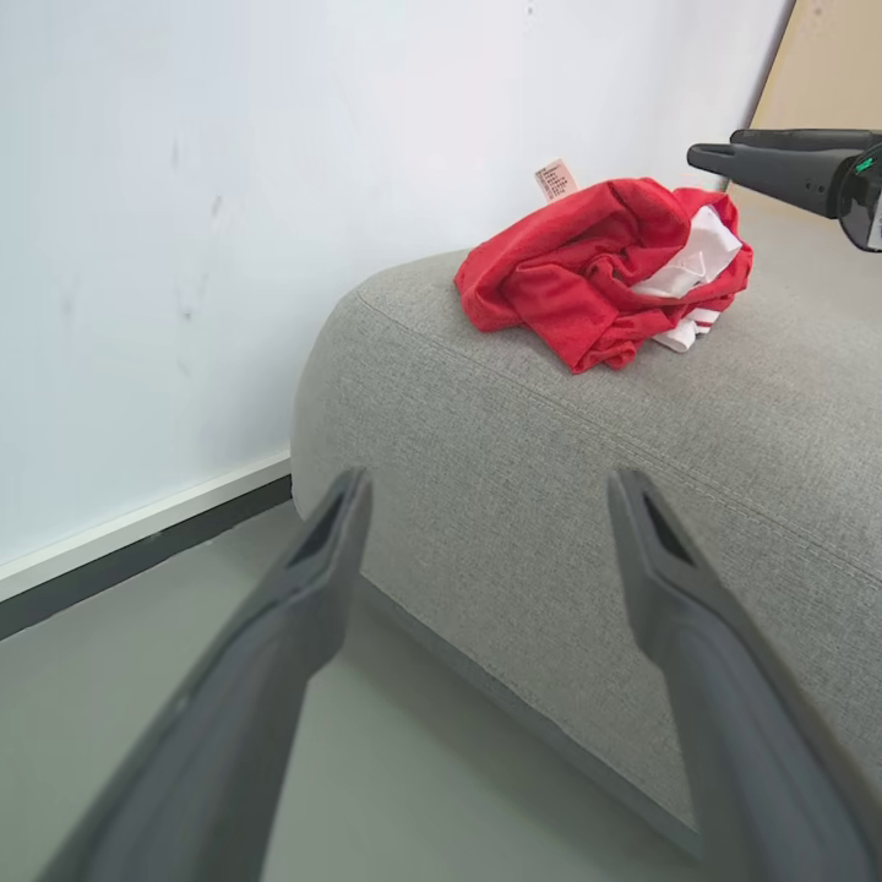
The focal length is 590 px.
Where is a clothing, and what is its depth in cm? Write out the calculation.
Pixel: (551, 277)
Opposite edges: (564, 197), (644, 339)
Apparent size = √((644 - 564)² + (339 - 197)²) = 163 px
Physical size ≈ 10.3 cm
Depth = focal length × physical size / apparent size = 590 × 10.3 / 163 = 37.3 cm
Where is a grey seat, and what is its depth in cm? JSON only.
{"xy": [823, 433], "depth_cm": 36.8}
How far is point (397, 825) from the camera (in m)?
0.453
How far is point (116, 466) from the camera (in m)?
0.507
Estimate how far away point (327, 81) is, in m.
0.497
